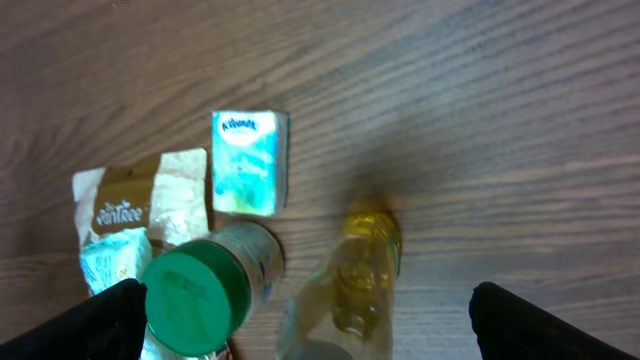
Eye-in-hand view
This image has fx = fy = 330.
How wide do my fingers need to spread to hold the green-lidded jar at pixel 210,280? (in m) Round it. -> Around 0.06 m, I'd say.
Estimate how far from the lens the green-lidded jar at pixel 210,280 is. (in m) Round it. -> 0.18 m from the camera.
